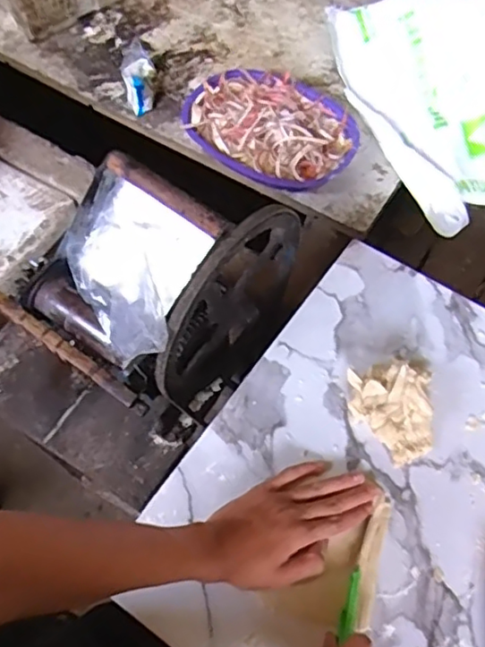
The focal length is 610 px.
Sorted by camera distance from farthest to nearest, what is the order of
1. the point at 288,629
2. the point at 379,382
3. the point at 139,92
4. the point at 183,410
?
the point at 139,92 > the point at 183,410 > the point at 379,382 > the point at 288,629

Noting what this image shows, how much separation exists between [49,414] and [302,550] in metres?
0.498

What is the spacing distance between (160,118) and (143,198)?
17.40 inches

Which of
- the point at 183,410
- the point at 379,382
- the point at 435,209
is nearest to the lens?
the point at 379,382

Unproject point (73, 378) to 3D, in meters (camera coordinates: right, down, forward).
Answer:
(-0.251, 0.083, 0.911)

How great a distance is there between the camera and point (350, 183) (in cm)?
106.5

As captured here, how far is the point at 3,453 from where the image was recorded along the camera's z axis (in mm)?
1479

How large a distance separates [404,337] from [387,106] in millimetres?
552

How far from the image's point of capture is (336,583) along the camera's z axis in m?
0.566

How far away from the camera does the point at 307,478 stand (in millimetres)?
607

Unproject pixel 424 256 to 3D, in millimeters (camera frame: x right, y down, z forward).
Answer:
(360, -132, 1194)

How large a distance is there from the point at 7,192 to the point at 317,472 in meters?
0.797

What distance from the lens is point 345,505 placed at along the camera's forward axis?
0.591 m

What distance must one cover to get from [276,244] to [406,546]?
364 millimetres

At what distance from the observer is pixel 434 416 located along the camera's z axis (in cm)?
64.8

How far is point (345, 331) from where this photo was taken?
70.2cm

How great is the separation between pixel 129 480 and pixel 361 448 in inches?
14.35

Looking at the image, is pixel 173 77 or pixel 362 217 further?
pixel 173 77

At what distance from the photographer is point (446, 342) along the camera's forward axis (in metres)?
0.689

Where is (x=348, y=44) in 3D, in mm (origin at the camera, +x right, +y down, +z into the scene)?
(184, -481, 1061)

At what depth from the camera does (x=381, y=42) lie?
1.046 m

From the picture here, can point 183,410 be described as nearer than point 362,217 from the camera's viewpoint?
Yes
